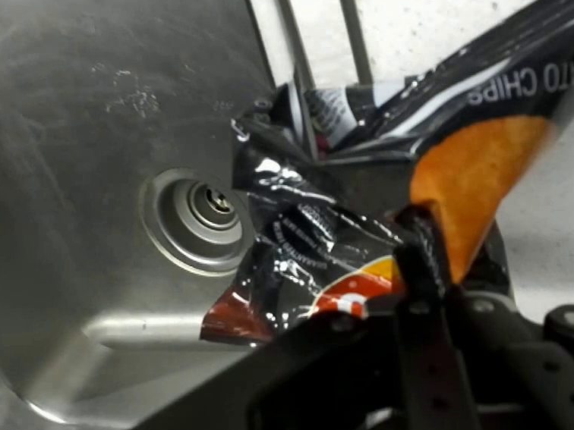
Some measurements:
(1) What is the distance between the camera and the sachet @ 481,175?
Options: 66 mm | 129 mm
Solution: 129 mm
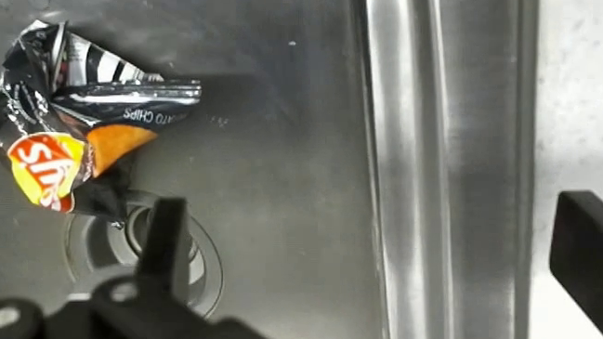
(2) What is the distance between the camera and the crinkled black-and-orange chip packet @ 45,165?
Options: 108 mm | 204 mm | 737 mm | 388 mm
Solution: 388 mm
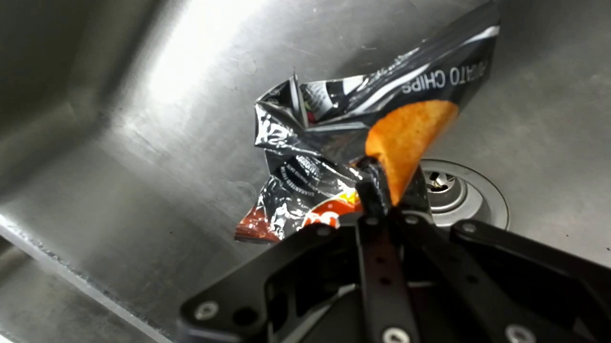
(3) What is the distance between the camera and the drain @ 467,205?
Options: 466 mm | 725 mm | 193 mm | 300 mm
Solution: 300 mm
